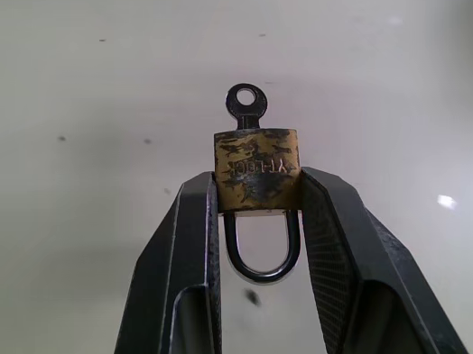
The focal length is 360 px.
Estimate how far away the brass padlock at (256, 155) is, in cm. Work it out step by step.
True size ≈ 5.5 cm
Endpoints: (255, 86), (260, 282)
Apparent size = √((260 - 255)² + (282 - 86)²) = 196 px
Depth = focal length × true size / apparent size = 360 × 5.5 / 196 = 10.1 cm
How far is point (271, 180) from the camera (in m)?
0.09
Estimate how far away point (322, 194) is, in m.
0.08
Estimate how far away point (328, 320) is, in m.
0.07
